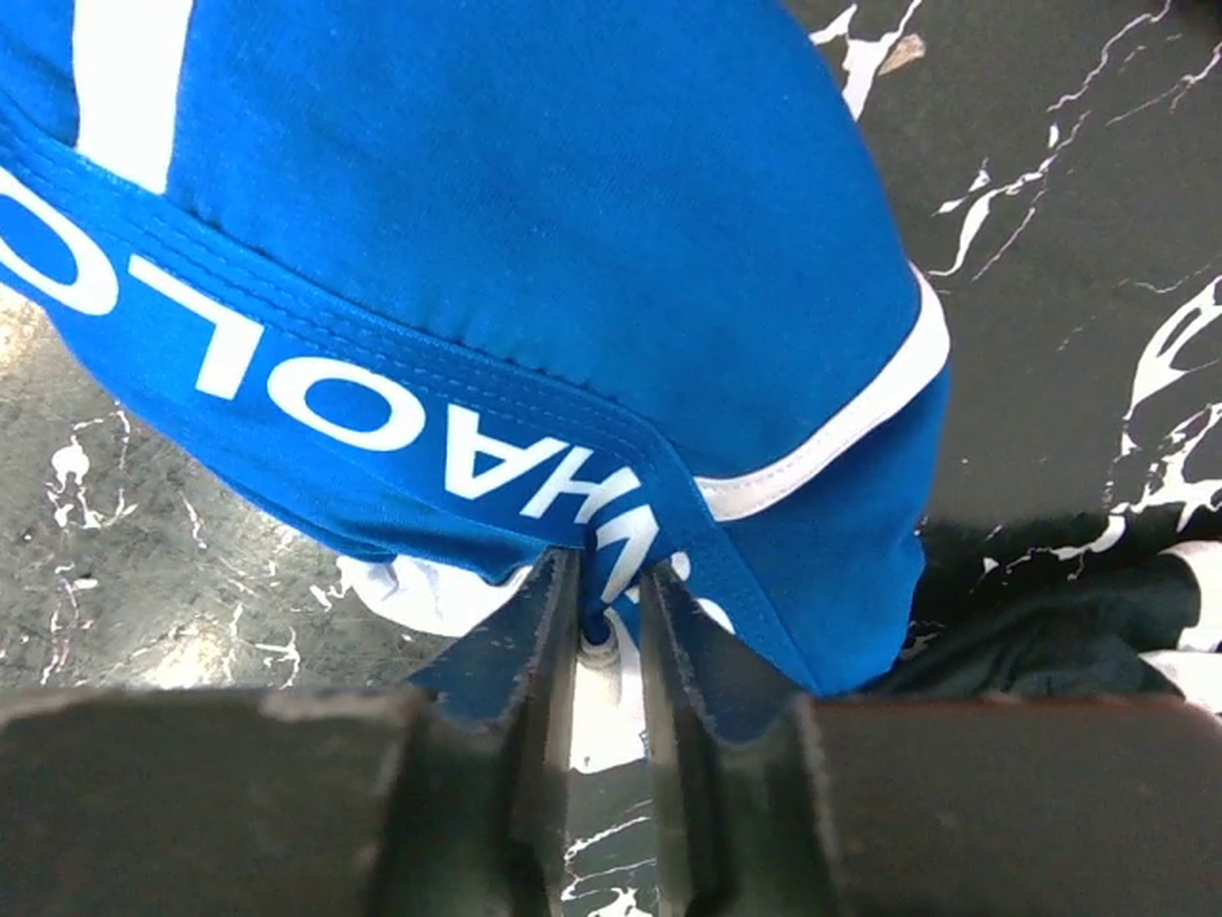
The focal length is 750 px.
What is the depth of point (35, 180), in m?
0.078
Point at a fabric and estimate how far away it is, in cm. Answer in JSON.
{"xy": [485, 285], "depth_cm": 9.4}
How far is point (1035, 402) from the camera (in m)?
0.153
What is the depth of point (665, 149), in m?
0.100
